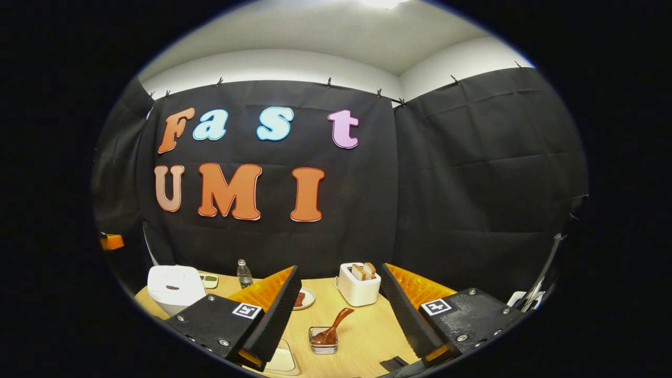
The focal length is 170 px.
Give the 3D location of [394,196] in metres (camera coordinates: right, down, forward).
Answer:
(0.354, 0.033, 1.025)

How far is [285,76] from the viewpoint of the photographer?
3.377 ft

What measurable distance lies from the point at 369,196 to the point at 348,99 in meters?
0.73

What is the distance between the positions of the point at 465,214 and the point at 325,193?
73.4 centimetres

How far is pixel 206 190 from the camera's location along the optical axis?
68.5 cm

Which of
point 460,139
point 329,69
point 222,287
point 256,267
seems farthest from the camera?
point 329,69

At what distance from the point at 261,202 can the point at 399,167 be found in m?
0.87

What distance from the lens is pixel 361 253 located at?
94.4 centimetres

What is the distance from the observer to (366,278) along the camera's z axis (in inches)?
22.00

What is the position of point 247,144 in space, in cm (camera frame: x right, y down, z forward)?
(-47.4, -28.2, 76.9)

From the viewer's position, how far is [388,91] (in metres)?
1.54

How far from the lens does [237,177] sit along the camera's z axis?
2.460ft

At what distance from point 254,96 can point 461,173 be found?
1.24 meters

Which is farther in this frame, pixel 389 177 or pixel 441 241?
pixel 389 177

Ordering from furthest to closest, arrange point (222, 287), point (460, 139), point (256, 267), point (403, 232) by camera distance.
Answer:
point (403, 232) → point (256, 267) → point (460, 139) → point (222, 287)

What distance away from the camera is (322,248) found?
2.886 feet

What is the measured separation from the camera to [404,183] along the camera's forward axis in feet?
3.32

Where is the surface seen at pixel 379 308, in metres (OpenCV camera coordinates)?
(0.162, 0.516, 0.494)

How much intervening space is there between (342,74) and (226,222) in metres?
1.73

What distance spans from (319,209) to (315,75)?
1.31 metres

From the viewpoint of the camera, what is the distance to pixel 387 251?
0.99 m

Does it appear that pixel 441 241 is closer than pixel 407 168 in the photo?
Yes

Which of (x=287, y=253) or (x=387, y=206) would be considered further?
(x=387, y=206)
